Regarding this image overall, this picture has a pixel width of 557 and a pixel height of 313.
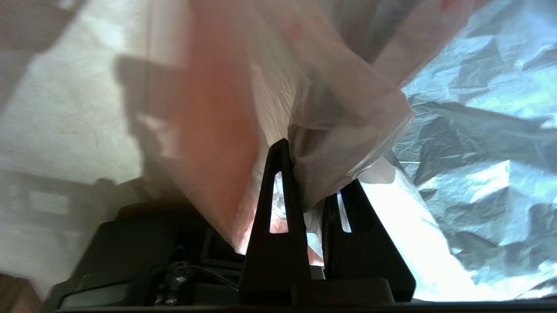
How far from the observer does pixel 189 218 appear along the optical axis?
47.4 centimetres

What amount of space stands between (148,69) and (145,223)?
0.850 ft

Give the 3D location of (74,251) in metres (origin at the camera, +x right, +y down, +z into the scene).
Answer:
(-0.471, 0.209, 0.644)

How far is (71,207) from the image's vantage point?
0.541m

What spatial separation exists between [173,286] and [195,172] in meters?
0.189

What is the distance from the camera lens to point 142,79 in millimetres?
366

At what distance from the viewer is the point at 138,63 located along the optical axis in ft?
1.153

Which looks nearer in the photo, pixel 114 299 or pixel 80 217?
pixel 114 299

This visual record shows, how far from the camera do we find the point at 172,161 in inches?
18.31

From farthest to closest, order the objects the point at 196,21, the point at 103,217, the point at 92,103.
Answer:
the point at 103,217 → the point at 92,103 → the point at 196,21

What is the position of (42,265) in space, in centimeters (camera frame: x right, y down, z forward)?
(-58.2, 25.9, 69.0)

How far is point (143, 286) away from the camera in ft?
1.091

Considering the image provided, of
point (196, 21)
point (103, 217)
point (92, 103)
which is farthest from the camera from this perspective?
point (103, 217)

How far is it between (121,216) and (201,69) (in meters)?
0.374

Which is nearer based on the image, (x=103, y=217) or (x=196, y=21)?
(x=196, y=21)

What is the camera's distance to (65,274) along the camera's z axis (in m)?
0.712

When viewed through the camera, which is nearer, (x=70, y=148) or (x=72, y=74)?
(x=72, y=74)

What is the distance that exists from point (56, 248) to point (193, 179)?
42.7 cm

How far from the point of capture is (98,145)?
1.443 ft

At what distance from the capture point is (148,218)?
1.603ft

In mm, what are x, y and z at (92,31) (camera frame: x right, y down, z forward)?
(-214, -149, 323)

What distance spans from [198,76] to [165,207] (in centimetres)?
29.4

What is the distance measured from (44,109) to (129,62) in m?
0.157
